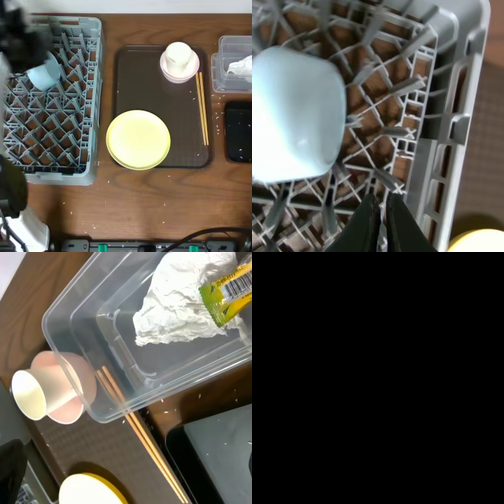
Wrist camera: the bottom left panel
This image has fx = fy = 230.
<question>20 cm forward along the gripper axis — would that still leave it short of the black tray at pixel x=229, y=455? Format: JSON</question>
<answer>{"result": false}</answer>
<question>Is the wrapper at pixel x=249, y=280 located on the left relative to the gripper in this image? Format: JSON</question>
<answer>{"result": false}</answer>
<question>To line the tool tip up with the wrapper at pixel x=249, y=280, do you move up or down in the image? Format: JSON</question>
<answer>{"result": "up"}</answer>
